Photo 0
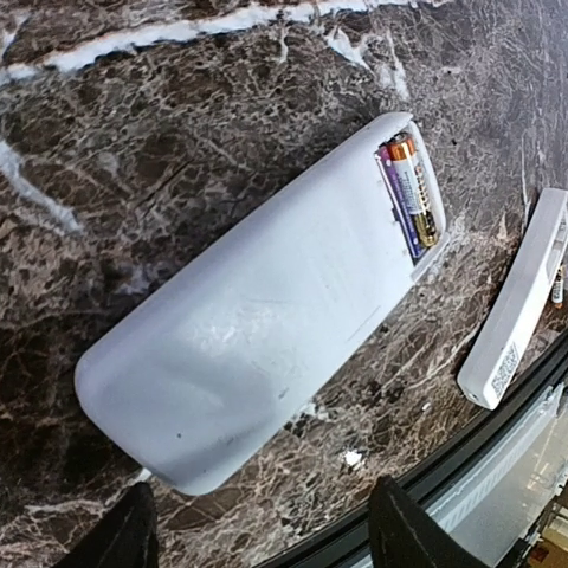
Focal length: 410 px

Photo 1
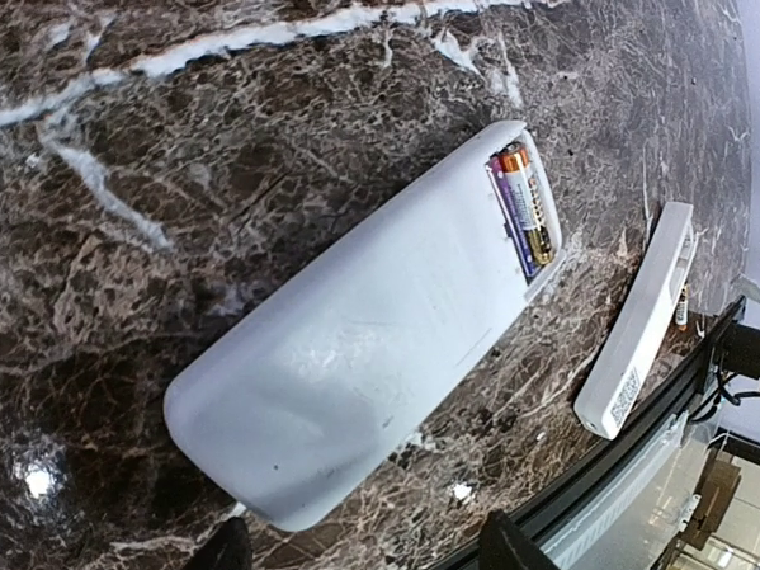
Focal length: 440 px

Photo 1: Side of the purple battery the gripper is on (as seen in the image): left
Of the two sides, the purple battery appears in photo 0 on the right.
